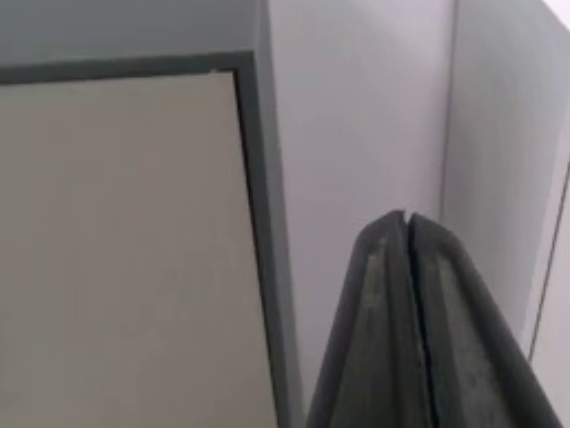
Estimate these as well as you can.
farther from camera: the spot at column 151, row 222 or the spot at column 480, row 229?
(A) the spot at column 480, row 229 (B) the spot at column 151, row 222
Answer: (A) the spot at column 480, row 229
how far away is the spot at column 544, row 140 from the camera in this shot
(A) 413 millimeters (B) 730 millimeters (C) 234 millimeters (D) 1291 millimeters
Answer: (A) 413 millimeters
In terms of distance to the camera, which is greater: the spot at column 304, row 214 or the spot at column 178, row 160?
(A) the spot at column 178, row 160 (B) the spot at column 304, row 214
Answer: (B) the spot at column 304, row 214
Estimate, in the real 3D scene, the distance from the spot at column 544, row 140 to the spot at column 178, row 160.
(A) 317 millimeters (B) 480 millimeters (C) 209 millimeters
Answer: (C) 209 millimeters
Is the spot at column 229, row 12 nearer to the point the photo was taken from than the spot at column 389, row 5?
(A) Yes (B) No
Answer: (A) Yes
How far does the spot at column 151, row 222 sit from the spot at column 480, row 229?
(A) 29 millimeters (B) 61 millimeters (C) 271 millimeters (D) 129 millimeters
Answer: (C) 271 millimeters
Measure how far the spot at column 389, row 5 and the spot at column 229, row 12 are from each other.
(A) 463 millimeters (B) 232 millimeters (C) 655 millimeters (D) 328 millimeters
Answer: (B) 232 millimeters
